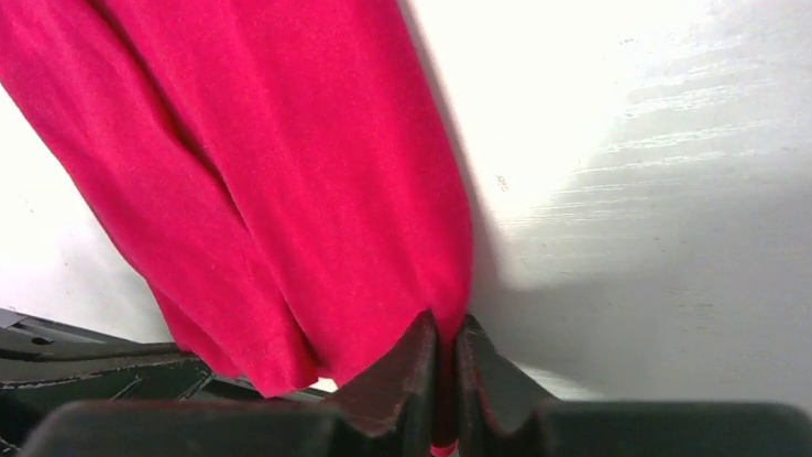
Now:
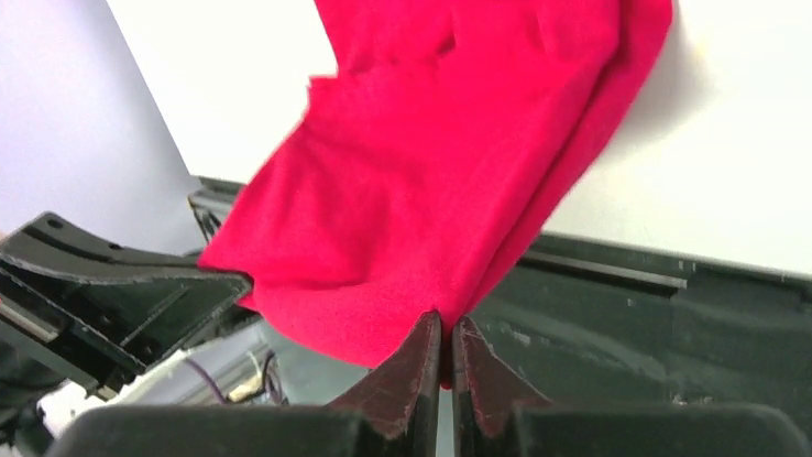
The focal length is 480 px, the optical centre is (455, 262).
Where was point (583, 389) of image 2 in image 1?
out of view
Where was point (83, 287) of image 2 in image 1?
moved
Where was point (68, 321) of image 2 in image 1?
moved
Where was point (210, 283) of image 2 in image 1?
moved
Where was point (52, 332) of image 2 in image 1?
moved
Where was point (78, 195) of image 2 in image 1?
out of view
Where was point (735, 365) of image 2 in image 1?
out of view
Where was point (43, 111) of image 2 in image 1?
out of view
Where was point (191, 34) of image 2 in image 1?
out of view
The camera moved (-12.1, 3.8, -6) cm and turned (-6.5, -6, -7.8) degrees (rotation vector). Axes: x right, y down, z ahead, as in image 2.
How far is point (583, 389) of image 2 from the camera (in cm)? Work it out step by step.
Match in image 1: out of view, so can't triangulate
Depth ≈ 34.3 cm
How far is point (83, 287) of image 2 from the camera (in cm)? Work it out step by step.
Match in image 1: it moved, so can't triangulate
Depth ≈ 26.3 cm
